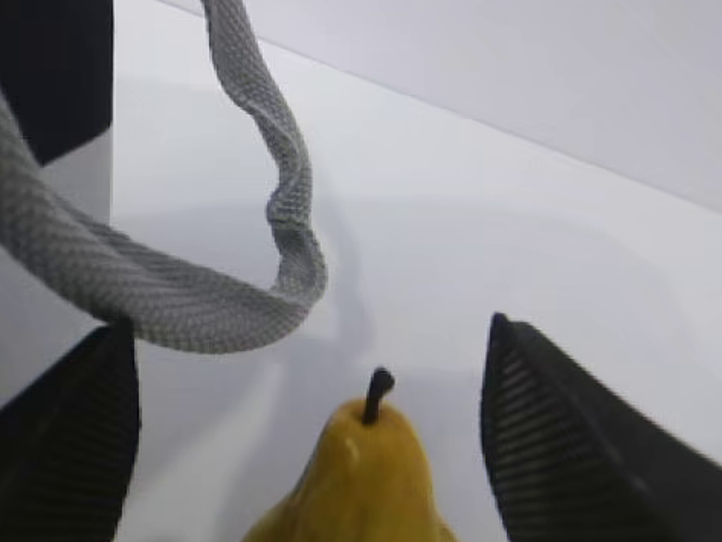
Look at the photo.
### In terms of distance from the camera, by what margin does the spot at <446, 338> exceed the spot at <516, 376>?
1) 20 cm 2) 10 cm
1)

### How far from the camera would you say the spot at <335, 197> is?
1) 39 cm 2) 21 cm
1)

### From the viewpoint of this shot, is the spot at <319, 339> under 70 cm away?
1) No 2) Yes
2)

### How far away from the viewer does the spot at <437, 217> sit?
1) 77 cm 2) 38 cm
2)

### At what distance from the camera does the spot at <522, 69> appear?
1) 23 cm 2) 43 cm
2)

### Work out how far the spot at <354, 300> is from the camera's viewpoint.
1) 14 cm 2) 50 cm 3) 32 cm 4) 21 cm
3)

